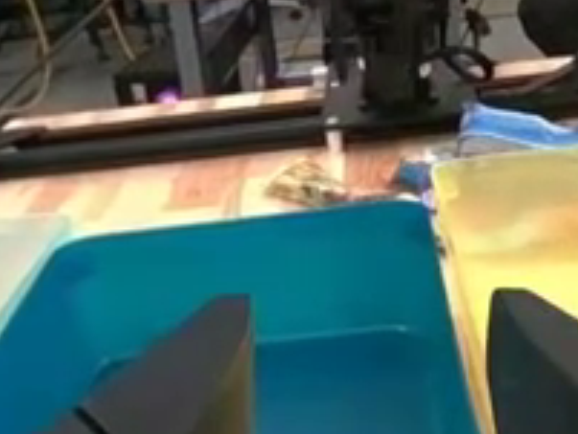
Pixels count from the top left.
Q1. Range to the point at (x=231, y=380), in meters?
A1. 0.085 m

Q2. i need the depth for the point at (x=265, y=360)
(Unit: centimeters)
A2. 46.9 cm

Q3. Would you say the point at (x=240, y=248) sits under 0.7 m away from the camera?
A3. yes

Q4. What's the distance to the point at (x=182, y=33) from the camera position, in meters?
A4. 1.991 m

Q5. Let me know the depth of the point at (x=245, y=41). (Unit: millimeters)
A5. 2760 mm

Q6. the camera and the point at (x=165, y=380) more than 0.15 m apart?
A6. no

